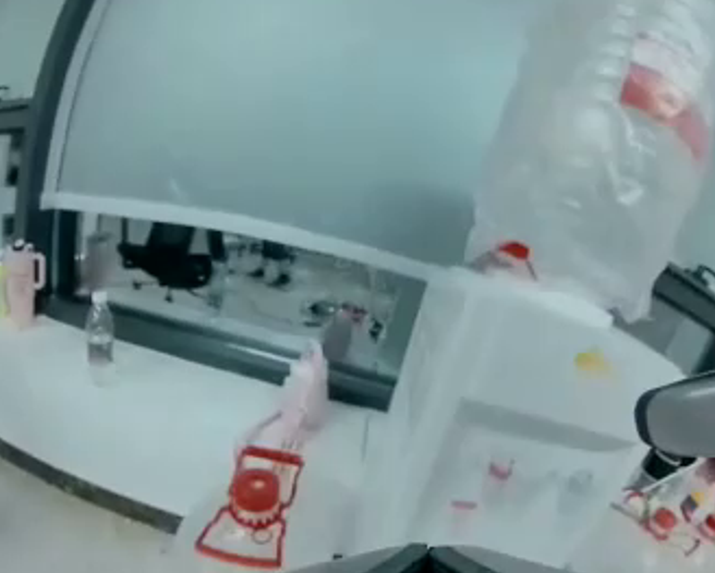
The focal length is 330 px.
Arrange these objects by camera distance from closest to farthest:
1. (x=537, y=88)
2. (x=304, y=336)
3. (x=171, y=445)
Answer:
(x=537, y=88)
(x=171, y=445)
(x=304, y=336)

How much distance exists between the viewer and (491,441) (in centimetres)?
31.2

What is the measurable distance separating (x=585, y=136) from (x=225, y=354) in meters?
0.978

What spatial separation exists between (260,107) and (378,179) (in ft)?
1.223

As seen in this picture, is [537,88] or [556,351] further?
[537,88]

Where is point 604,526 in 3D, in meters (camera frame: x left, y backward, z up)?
(-0.579, -0.495, -0.539)

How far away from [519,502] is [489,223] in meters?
0.353

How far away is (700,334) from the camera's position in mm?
941

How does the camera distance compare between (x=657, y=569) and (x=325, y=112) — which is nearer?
(x=657, y=569)

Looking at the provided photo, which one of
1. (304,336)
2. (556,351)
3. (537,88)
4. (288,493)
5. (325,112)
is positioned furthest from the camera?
(304,336)

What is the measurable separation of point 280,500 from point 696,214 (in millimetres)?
1371

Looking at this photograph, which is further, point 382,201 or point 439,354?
point 382,201

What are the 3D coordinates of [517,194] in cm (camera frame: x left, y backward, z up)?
(-16.9, -34.2, 10.7)

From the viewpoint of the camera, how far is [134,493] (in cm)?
51.1

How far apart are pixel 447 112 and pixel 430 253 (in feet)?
1.240

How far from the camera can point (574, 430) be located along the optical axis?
0.272 m

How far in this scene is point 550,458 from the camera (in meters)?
0.305

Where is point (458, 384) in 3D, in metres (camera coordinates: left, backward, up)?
(-0.090, -0.276, -0.086)

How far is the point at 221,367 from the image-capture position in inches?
37.25

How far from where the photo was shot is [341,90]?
2.836ft

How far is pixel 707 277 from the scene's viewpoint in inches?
29.37

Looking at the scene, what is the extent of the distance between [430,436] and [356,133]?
2.646ft

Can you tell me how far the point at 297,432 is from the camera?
26.90 inches
